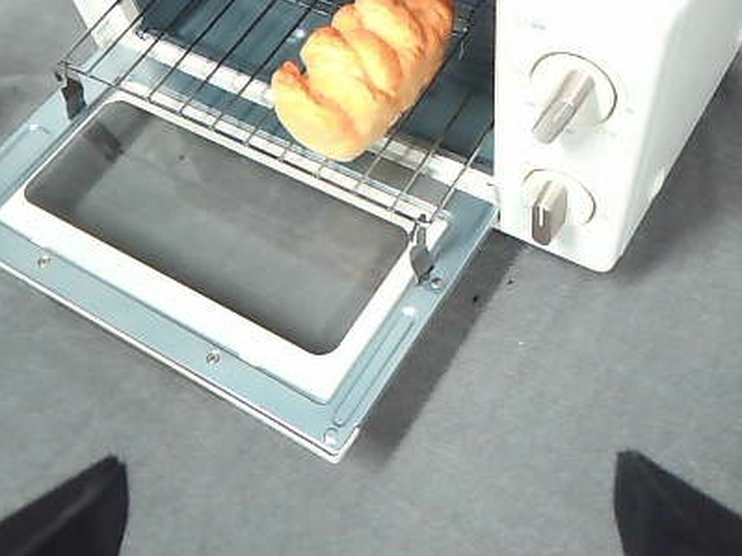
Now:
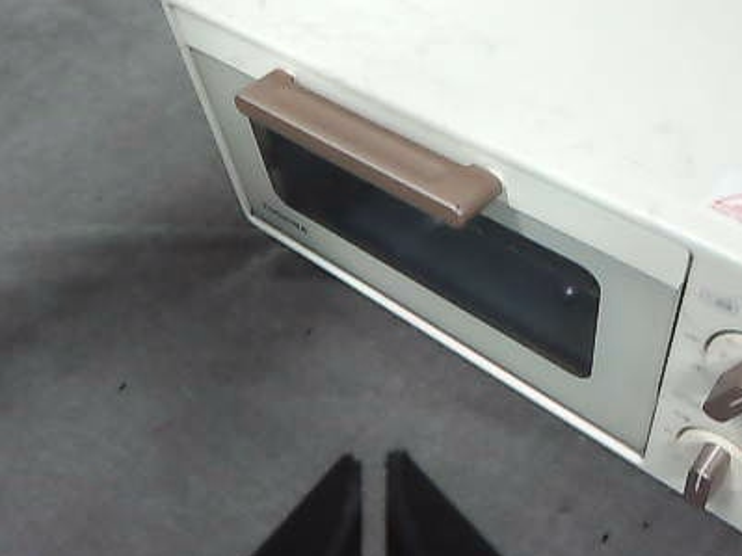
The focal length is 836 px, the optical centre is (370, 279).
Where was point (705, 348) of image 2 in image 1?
[530, 80]
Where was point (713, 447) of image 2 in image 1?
[551, 183]
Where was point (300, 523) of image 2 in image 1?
on the gripper
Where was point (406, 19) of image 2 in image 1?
out of view
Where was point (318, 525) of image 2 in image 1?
on the gripper
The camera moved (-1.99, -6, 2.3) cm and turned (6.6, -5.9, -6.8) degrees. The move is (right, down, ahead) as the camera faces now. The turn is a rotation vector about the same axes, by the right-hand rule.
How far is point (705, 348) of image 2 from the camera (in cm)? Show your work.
Match in image 1: (530, 80)
Lens distortion: small
With the camera's turn undone = (530, 80) rotated by (-6.6, 5.9, 6.8) degrees = (634, 201)
Parallax in y = 201 - 348 = -147 px
Pixels from centre = 201 - 279 = -78 px
Depth = (focal length · move down - pixels from centre · move ahead) / parallax = (836 · (-6) - (-78) · 2.3) / (-147) = (-5016 - (-179.4)) / (-147) = -4836.6 / (-147) = 32.9 cm
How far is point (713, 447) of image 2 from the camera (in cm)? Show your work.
Match in image 1: (551, 183)
Lens distortion: small
With the camera's turn undone = (551, 183) rotated by (-6.6, 5.9, 6.8) degrees = (647, 306)
Parallax in y = 306 - 447 = -141 px
Pixels from centre = 306 - 279 = 27 px
Depth = (focal length · move down - pixels from centre · move ahead) / parallax = (836 · (-6) - 27 · 2.3) / (-141) = (-5016 - 62.1) / (-141) = -5078.1 / (-141) = 36.0 cm
